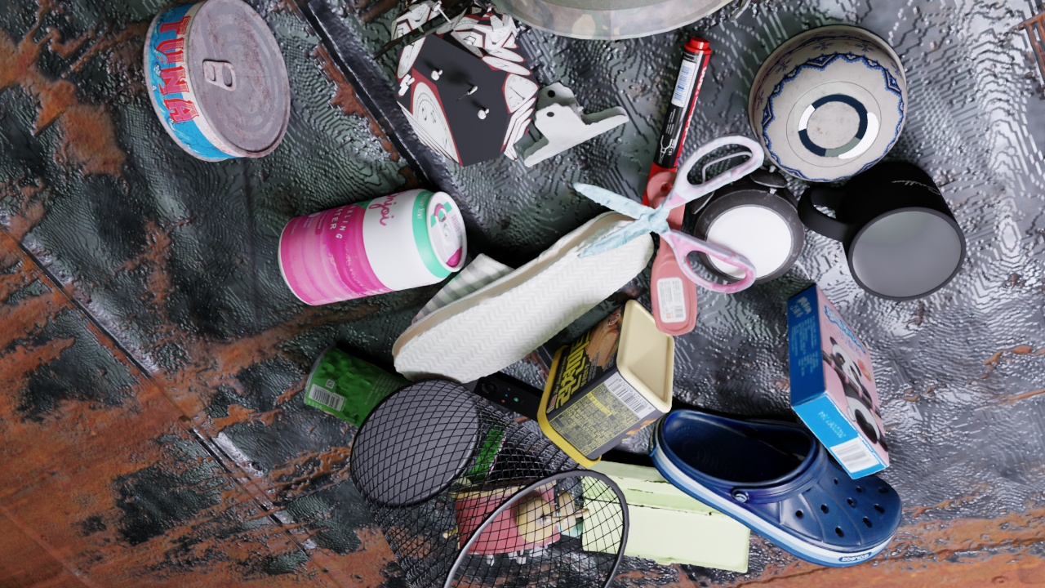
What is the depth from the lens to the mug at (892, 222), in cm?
58.3
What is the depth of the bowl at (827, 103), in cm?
56.2
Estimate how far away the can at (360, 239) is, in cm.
70.8
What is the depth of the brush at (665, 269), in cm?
66.0
